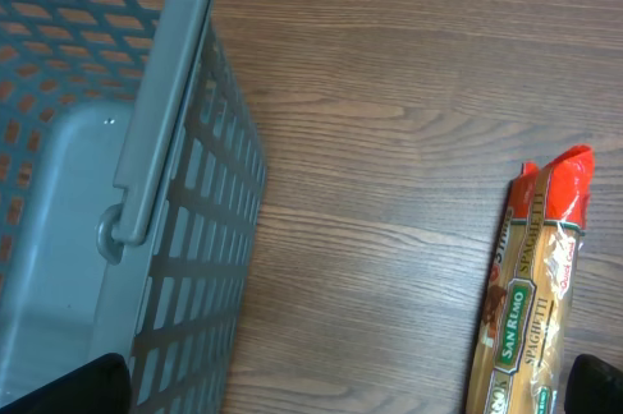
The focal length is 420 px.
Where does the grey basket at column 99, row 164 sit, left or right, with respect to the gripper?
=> left
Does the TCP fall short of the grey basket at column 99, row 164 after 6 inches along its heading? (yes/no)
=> yes
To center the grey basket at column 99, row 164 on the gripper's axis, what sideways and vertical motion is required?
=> 10.3 inches to the left, then 2.3 inches down
